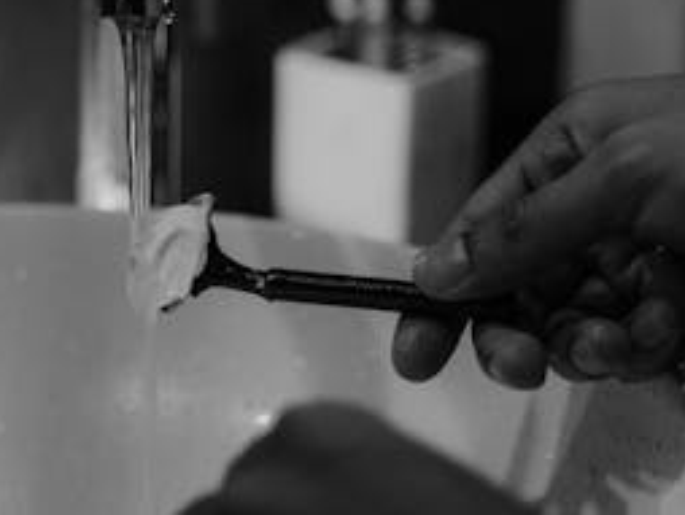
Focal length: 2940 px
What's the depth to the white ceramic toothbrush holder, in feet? Approx. 4.0 feet
